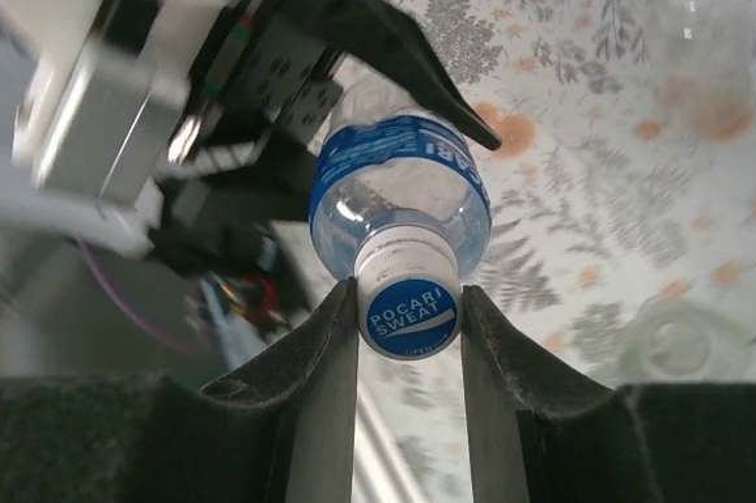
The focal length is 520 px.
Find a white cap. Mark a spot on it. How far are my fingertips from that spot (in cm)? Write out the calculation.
Where the fingertips would meet: pixel (413, 292), depth ~ 14.9 cm
White cap: pixel (407, 264), depth ~ 13.6 cm
Ahead = object depth - fingertip depth = 13.6 - 14.9 = -1.3 cm
Right of the fingertips ~ -0.2 cm
Down from the fingertips ~ -0.9 cm
Total distance = sqrt(ahead**2 + right**2 + down**2) = sqrt((-1.3)**2 + (-0.2)**2 + (-0.9)**2) = 1.6 cm
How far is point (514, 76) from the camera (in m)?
0.50
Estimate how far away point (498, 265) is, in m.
0.45
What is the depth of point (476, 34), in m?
0.54
